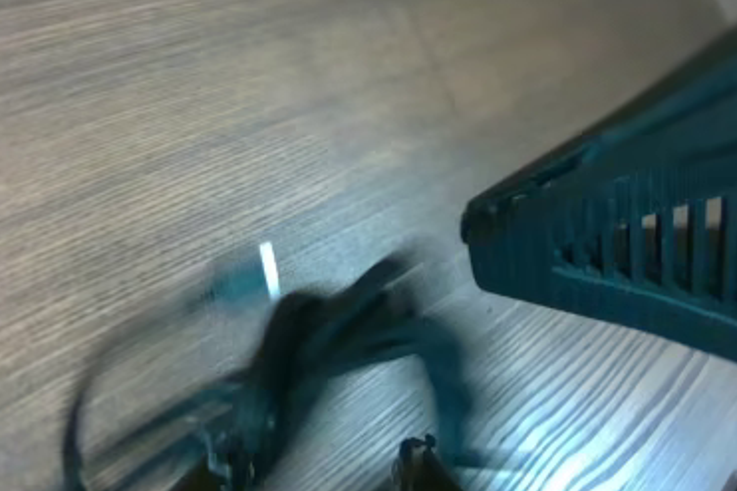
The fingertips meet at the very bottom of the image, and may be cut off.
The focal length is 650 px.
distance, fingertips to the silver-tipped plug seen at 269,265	25 cm.
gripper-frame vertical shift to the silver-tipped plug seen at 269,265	Down 9 cm.
